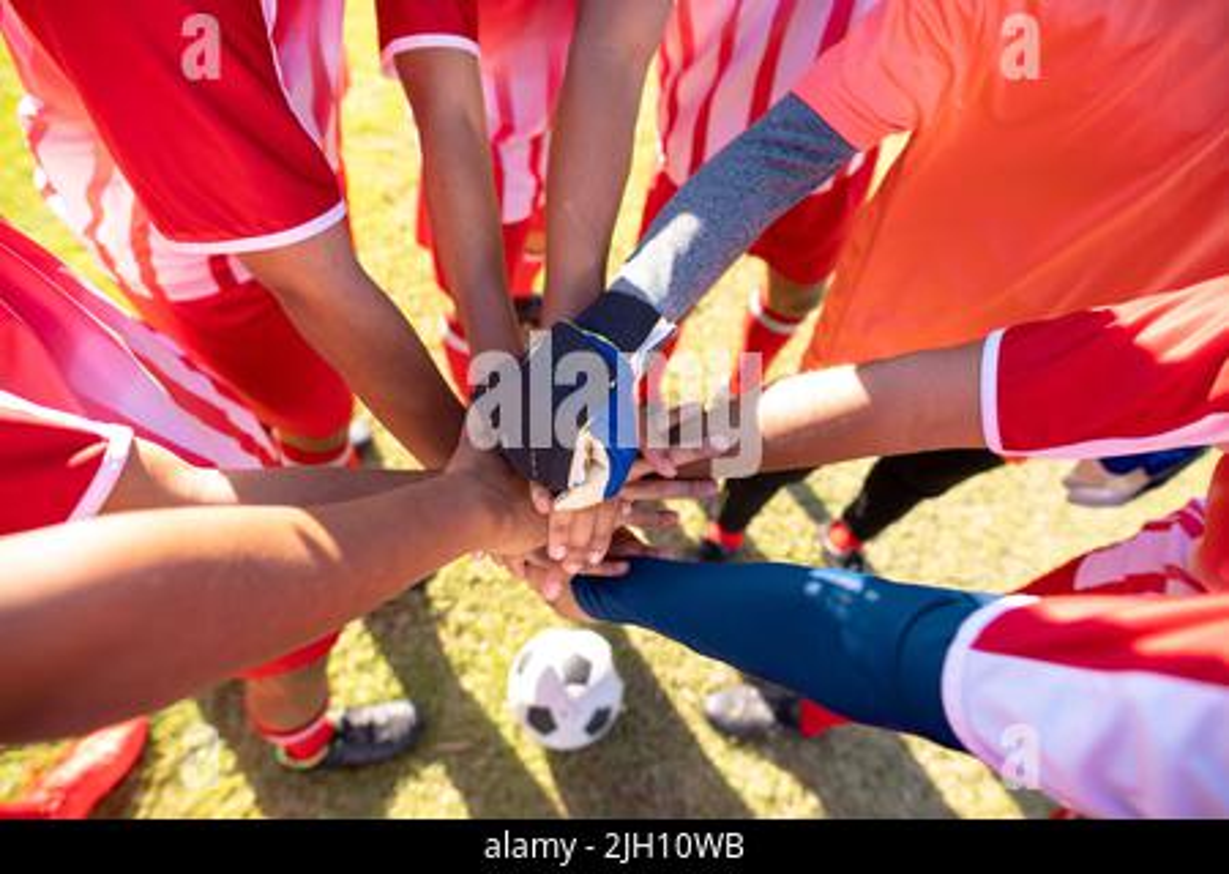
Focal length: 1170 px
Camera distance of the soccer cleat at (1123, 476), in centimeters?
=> 226.0
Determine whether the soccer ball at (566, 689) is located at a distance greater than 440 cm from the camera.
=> no
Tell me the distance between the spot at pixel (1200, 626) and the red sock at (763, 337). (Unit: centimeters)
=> 127.4
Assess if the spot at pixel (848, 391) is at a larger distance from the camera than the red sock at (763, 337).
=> no
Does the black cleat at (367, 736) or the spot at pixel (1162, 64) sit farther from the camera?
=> black cleat at (367, 736)
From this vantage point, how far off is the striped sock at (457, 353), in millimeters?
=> 2142
